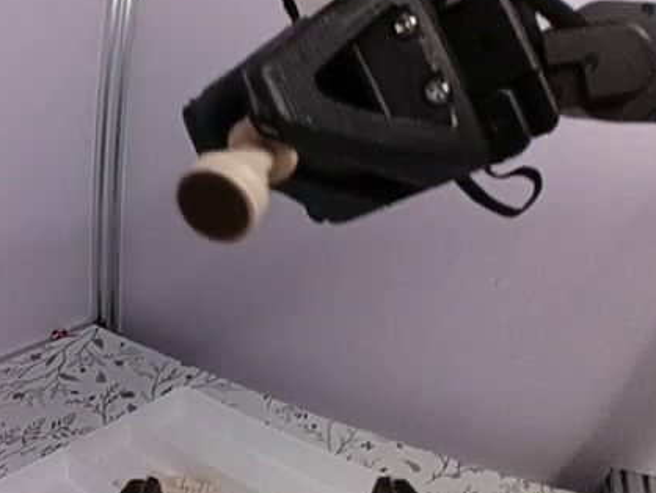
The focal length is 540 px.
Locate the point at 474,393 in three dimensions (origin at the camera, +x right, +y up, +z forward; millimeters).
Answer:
(170, -167, 584)

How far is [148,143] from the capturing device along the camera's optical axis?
69.6cm

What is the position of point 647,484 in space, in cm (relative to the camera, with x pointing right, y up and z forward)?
(37.4, -27.1, 50.5)

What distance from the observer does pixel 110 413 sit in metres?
0.521

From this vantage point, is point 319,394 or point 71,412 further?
point 319,394

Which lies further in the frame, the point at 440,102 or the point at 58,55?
the point at 58,55

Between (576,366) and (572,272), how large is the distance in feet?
0.345

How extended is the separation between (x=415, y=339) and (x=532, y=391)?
0.149 meters

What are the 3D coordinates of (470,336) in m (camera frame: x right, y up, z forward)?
(0.158, -0.099, 0.576)

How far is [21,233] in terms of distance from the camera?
23.77 inches

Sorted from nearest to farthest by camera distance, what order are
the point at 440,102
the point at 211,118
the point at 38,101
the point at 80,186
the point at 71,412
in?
the point at 211,118
the point at 440,102
the point at 71,412
the point at 38,101
the point at 80,186

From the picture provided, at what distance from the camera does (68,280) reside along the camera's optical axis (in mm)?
698

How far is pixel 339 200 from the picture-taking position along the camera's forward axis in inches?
5.91

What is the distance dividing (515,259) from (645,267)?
0.142 m

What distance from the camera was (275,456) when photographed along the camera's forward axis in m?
0.498

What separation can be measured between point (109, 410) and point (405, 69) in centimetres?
51.4

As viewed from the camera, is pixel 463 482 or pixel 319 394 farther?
pixel 319 394

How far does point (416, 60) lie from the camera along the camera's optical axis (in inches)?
5.80

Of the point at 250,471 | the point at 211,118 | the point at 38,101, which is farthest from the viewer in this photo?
the point at 38,101

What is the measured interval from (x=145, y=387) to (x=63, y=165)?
1.028 feet

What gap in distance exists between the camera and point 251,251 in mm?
662

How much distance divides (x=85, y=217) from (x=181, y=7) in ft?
1.065

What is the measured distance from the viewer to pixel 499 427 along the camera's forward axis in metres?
0.579
